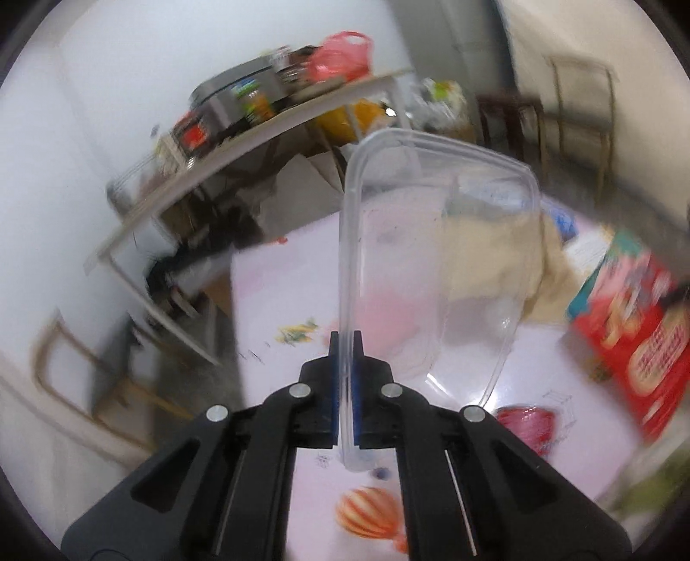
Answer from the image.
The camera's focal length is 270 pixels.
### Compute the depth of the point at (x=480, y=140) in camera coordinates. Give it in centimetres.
Maybe 142.6 cm.

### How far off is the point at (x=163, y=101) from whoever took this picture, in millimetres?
Around 1147 mm.

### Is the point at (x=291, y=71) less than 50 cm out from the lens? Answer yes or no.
no

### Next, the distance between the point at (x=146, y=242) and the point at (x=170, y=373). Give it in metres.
approx 0.726 m

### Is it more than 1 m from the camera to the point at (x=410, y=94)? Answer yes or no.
yes

